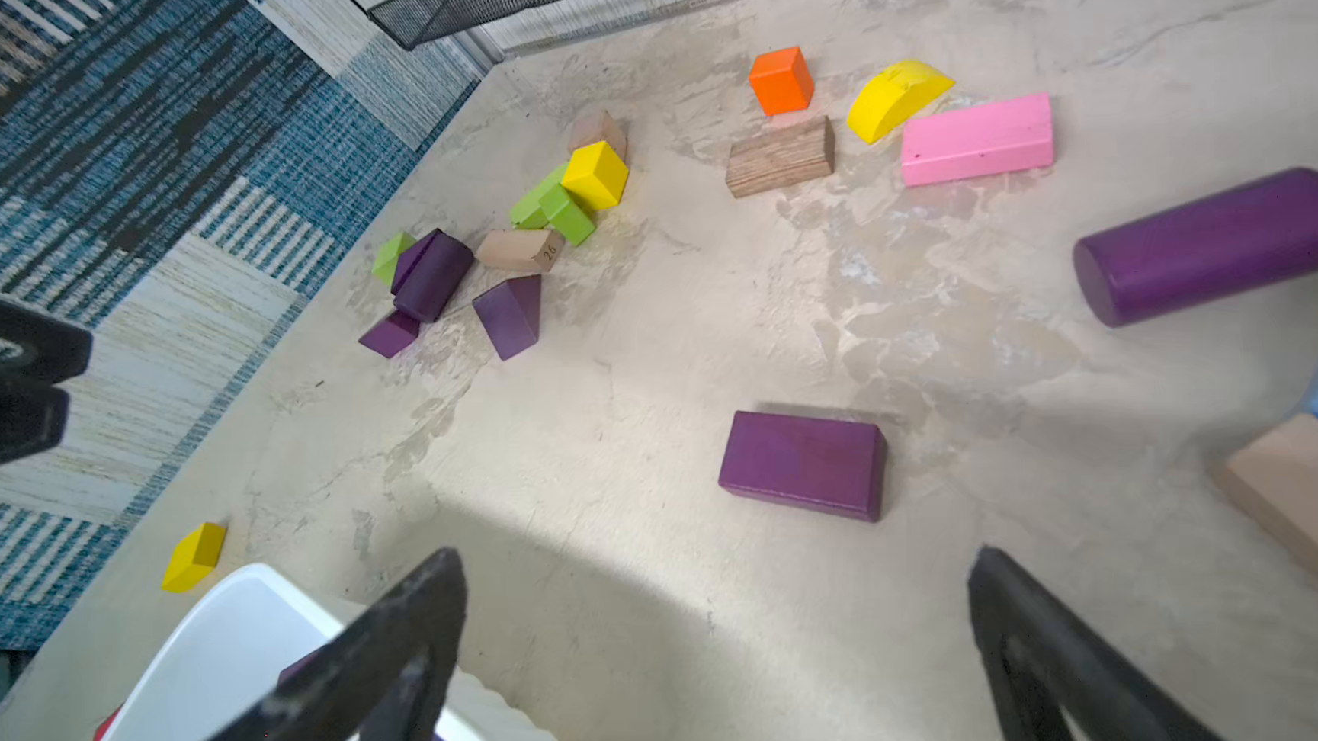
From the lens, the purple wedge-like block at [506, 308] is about 321 millimetres away.
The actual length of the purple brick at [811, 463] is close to 60 millimetres.
